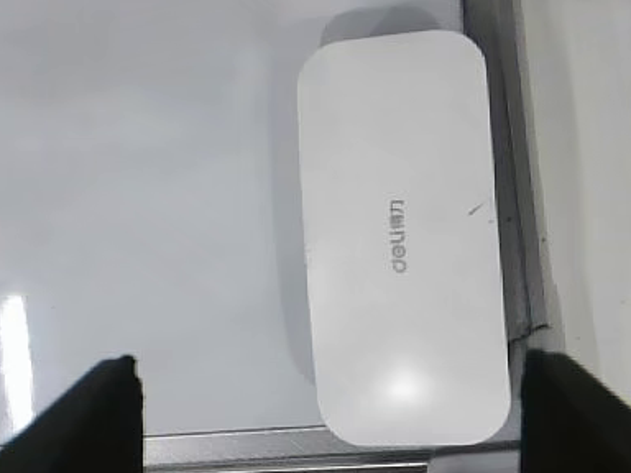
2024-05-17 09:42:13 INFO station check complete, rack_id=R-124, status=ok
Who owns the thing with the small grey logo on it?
The photo can't show who owns it, so I can't tell.

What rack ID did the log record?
The log recorded the rack ID as R-124.

Need depth of pixel (321, 160) from the camera. Use inches. Round it. Reply in plain English.
That's 11 inches.

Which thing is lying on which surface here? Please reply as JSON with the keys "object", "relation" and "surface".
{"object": "white rounded block", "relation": "on", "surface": "pale grey smooth panel"}

Find the depth of pixel (171, 66). Use inches. Round it. Reply in plain English.
12 inches or so.

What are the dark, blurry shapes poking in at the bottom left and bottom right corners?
They look like the fingers of the gripper that the camera is mounted on.

Depth-wise, which is further back, the eraser at (396, 261) or pixel (41, 27)? Reply in plain English.
Pixel (41, 27), by depth.

